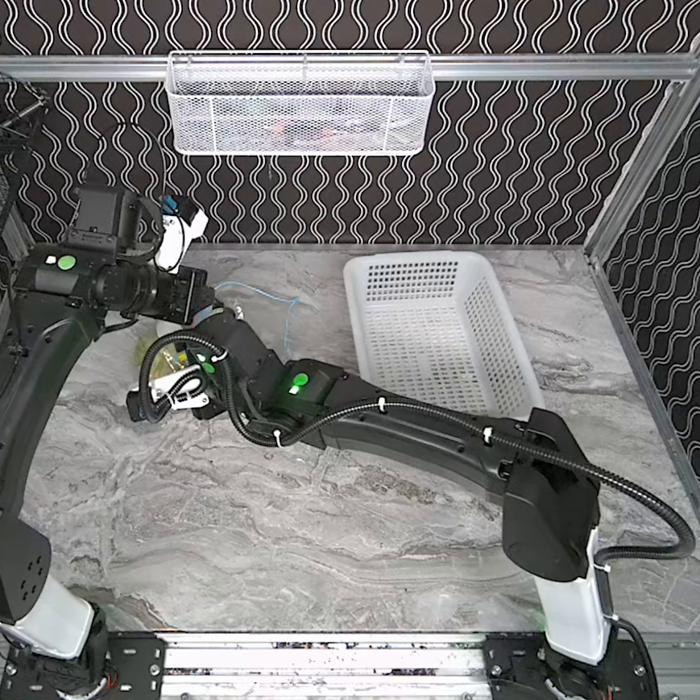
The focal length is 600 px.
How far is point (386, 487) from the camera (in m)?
0.916
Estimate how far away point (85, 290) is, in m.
0.523
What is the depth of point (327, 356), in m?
1.074
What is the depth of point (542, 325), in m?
1.111
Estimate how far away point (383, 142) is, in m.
0.921
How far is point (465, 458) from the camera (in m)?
0.509
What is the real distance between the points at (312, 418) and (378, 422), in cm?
6.2
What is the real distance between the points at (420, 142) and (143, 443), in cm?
64.4
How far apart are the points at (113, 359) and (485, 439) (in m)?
0.725
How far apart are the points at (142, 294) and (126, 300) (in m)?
0.020
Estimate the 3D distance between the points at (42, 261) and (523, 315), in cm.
88.6
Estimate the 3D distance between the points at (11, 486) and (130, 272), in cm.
24.2
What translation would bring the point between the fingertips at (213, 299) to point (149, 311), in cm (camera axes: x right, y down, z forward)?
-6.0, 1.6, -11.2
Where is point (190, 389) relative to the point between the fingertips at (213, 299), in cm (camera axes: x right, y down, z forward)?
-1.8, 10.6, -8.7
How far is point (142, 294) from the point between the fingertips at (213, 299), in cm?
14.9
